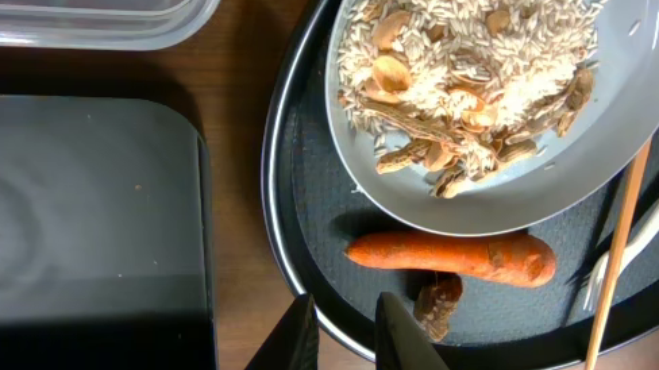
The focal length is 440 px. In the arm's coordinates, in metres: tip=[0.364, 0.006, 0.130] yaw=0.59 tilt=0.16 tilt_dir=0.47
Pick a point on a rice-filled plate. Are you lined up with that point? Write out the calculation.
Rice-filled plate: at (654, 78)
Where the gripper would land: (304, 104)
Gap right in the picture ≈ 0.182 m
Gap up in the picture ≈ 0.009 m
Picture right, in the arm's axes = (cos(yaw), sin(yaw)) = (cos(0.59), sin(0.59)) = (0.831, 0.556)
Picture up, in the arm's axes = (-sin(yaw), cos(yaw)) = (-0.556, 0.831)
Move = gap right * picture right + gap up * picture up = 0.182 * (0.831, 0.556) + 0.009 * (-0.556, 0.831) = (0.146, 0.109) m
Target = tip + move = (0.364, 0.006) + (0.146, 0.109) = (0.510, 0.115) m
Distance to move = sqrt(0.146^2 + 0.109^2) = 0.182 m
Lined up (within 0.02 m)? 0.182 >= 0.02, so no
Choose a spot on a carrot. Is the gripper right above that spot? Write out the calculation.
Carrot: at (450, 257)
Where the gripper would land: (304, 104)
Gap right in the picture ≈ 0.079 m
Gap up in the picture ≈ -0.090 m
Picture right, in the arm's axes = (cos(yaw), sin(yaw)) = (cos(0.59), sin(0.59)) = (0.831, 0.556)
Picture up, in the arm's axes = (-sin(yaw), cos(yaw)) = (-0.556, 0.831)
Move = gap right * picture right + gap up * picture up = 0.079 * (0.831, 0.556) + (-0.090) * (-0.556, 0.831) = (0.116, -0.031) m
Target = tip + move = (0.364, 0.006) + (0.116, -0.031) = (0.480, -0.025) m
Distance to move = sqrt(0.116^2 + (-0.031)^2) = 0.120 m
Lined up (within 0.02 m)? 0.120 >= 0.02, so no
